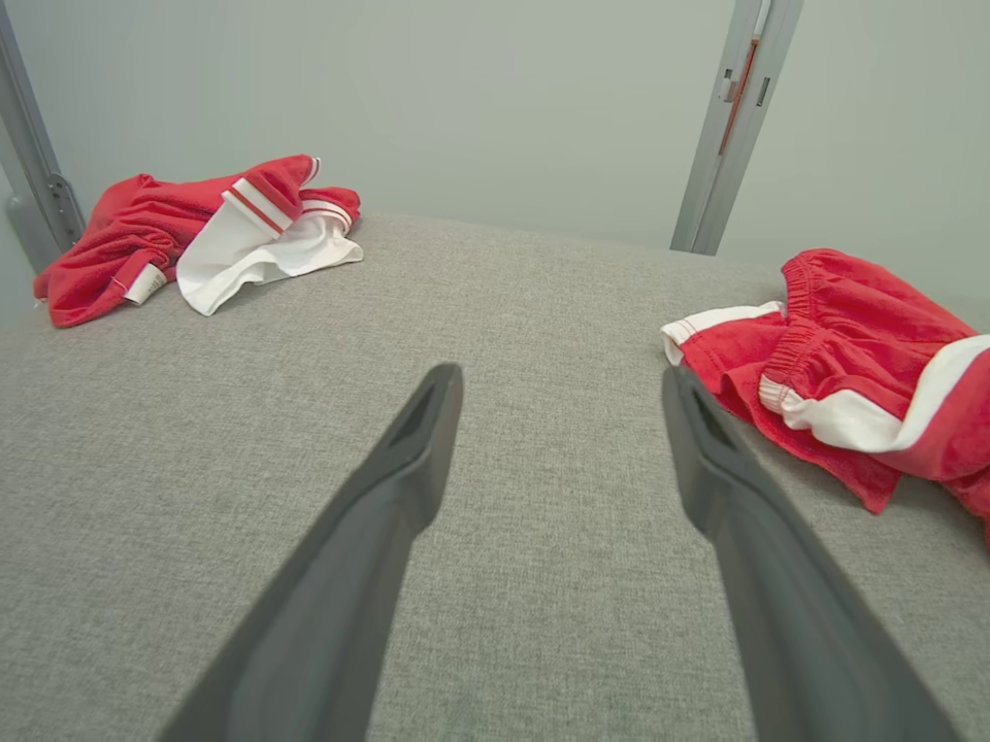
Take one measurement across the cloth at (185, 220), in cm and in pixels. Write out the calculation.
Actual size ~ 19.5 cm
Edge pixels: (35, 279), (318, 170)
Size in pixels = sqrt((318 - 35)**2 + (279 - 170)**2) = 303 px
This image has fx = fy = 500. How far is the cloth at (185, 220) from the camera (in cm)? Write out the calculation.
Distance from the camera = focal length * actual size / size in pixels = 500 * 19.5 / 303 = 32.2 cm
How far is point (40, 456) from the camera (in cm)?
20.7
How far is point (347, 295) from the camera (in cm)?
32.6
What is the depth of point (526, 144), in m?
0.703
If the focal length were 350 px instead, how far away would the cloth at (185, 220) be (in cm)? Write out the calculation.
Distance from the camera = focal length * actual size / size in pixels = 350 * 19.5 / 303 = 22.5 cm
